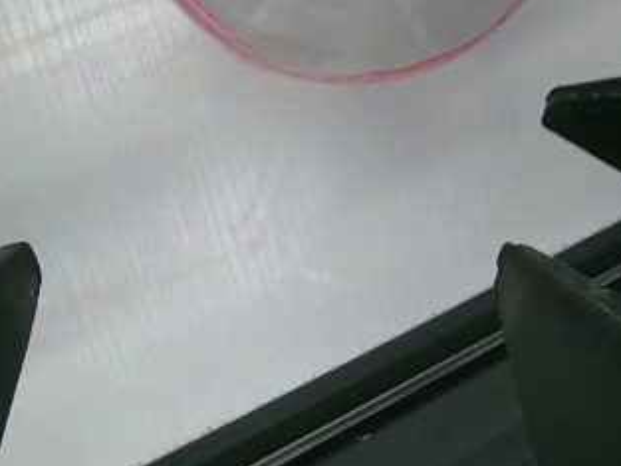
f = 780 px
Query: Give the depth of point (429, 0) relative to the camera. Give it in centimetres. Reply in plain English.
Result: Somewhere near 25 cm.
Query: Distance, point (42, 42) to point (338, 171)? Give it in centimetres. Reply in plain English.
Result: Around 13 cm.
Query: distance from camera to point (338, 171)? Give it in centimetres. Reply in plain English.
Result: Somewhere near 33 cm.
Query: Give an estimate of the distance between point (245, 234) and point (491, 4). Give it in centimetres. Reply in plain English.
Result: Close to 13 cm.
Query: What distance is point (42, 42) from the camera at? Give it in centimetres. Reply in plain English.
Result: Point (42, 42) sits about 26 cm away.
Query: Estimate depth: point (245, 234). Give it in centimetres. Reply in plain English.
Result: 31 cm.
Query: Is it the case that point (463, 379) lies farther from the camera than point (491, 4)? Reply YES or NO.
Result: YES
